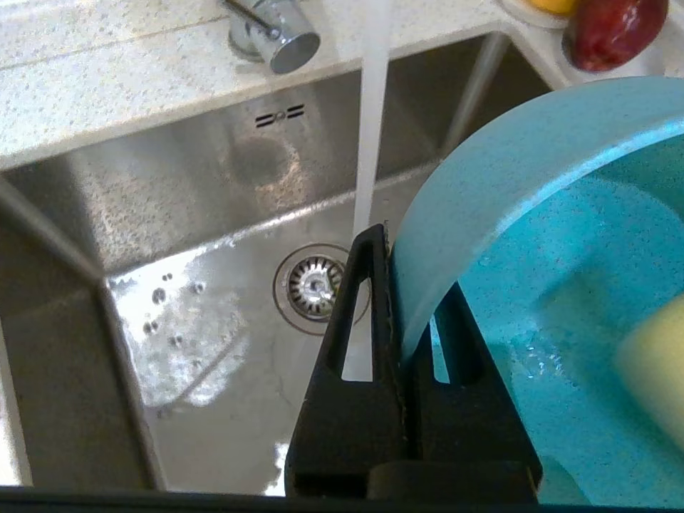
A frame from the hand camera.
the point at (125, 324) z-depth ... 52.8 centimeters
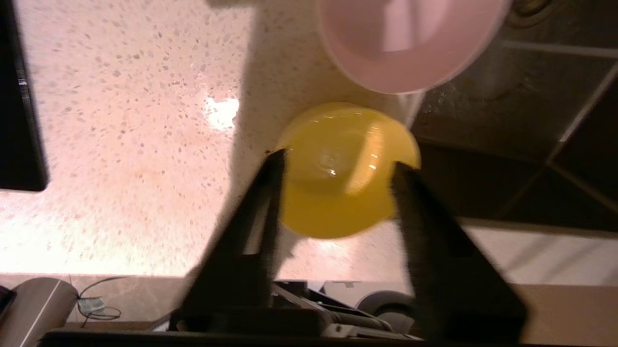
the point at (20, 78) z-depth ... 20.5 centimeters
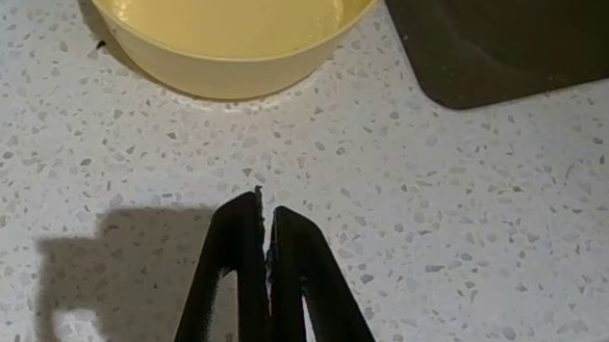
the point at (413, 268) z-depth ... 26.9 centimeters
